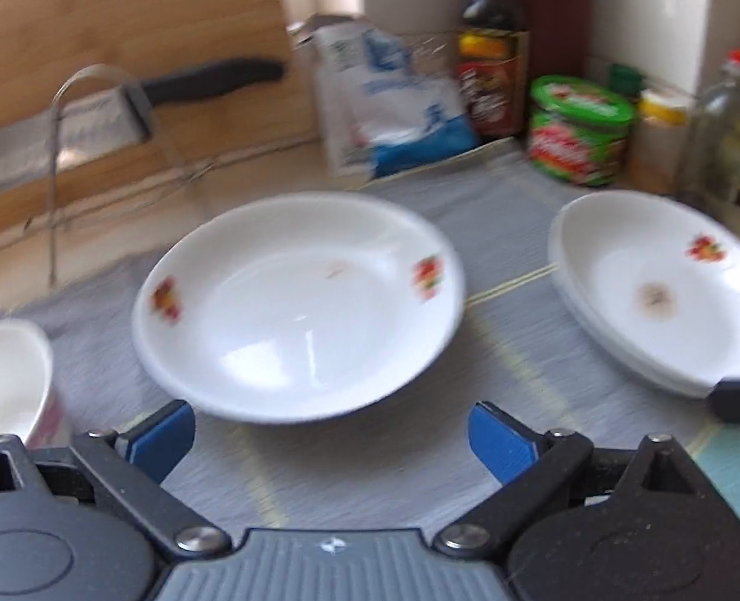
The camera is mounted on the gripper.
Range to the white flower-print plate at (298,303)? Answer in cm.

27.8

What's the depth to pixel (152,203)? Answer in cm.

38.6

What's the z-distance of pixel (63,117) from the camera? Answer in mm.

263

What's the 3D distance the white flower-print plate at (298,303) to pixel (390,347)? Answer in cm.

6.8

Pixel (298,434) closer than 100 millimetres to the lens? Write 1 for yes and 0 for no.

0

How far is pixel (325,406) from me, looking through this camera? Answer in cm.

19.7

